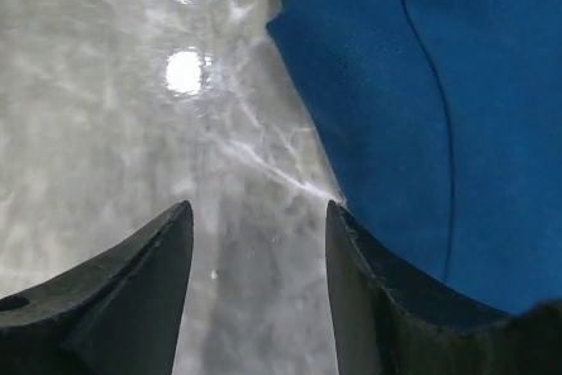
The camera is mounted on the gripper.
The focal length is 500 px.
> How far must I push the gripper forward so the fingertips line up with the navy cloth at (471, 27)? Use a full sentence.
The forward distance from the fingertips along the approach axis to the navy cloth is 4.8 cm.
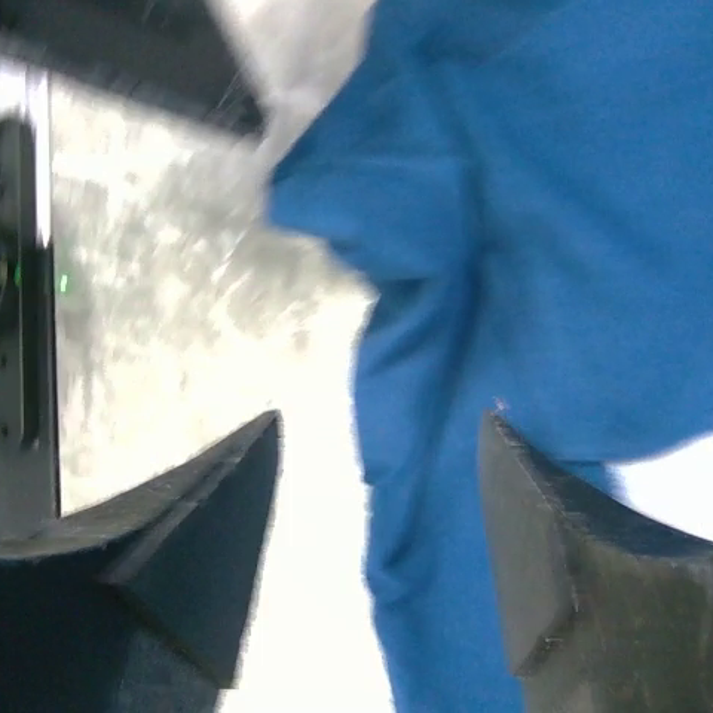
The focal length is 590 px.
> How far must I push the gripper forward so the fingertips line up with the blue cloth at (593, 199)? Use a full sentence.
The forward distance from the fingertips along the approach axis to the blue cloth is 9.7 cm.
